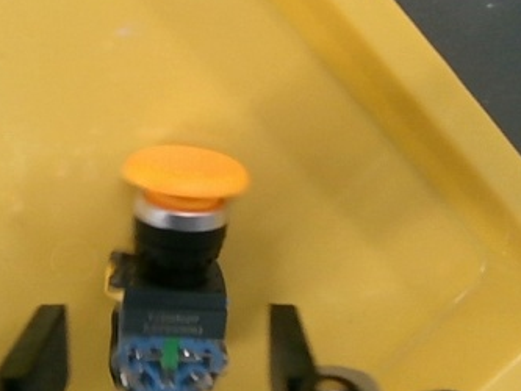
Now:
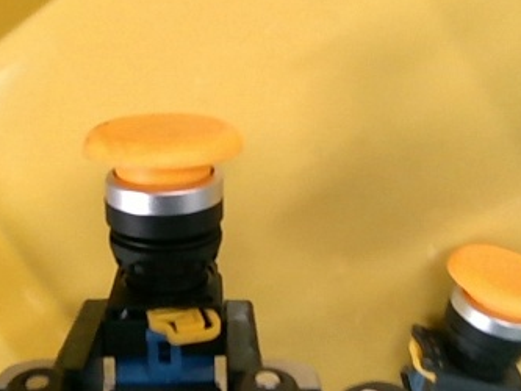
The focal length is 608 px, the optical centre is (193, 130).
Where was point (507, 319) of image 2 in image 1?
[176, 209]
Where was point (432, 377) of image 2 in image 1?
[120, 297]
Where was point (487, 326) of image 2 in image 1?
[159, 222]
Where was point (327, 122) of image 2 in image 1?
out of view
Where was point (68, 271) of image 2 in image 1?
out of view
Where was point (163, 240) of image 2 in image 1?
moved
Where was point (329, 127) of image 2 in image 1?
out of view
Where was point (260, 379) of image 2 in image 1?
on the gripper
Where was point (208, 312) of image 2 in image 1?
moved
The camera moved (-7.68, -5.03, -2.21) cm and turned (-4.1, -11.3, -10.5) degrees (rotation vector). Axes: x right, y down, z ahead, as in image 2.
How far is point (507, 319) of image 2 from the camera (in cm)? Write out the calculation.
Same point in image 1: (176, 209)
Lens distortion: small
With the camera's turn undone = (176, 209) rotated by (4.1, 11.3, 10.5) degrees = (286, 172)
Disparity in x = 286 − 507 = -221 px
Pixels from centre = 286 − 193 = 93 px
Depth = (focal length × move right − pixels from centre × move ahead) ÷ disparity = (608 × (-7.68) − 93 × (-2.21)) ÷ (-221) = (-4669.44 − (-205.53)) ÷ (-221) = -4463.91 ÷ (-221) = 20.2 cm
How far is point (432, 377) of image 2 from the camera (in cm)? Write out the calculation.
Same point in image 1: (120, 297)
Lens distortion: small
With the camera's turn undone = (120, 297) rotated by (4.1, 11.3, 10.5) degrees = (215, 245)
Disparity in x = 215 − 432 = -217 px
Pixels from centre = 215 − 193 = 22 px
Depth = (focal length × move right − pixels from centre × move ahead) ÷ disparity = (608 × (-7.68) − 22 × (-2.21)) ÷ (-217) = (-4669.44 − (-48.62)) ÷ (-217) = -4620.82 ÷ (-217) = 21.3 cm
